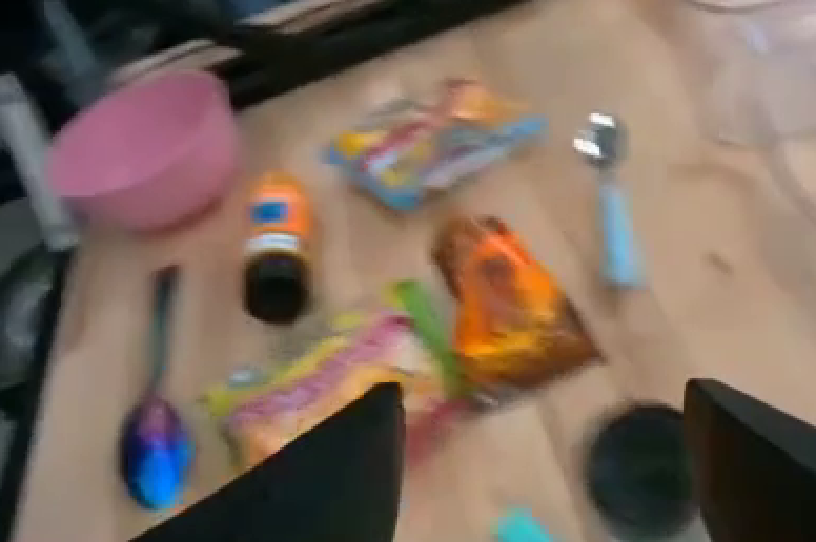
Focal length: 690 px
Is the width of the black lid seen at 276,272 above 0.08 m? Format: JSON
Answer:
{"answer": false}
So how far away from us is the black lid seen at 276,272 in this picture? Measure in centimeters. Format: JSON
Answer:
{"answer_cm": 42.8}
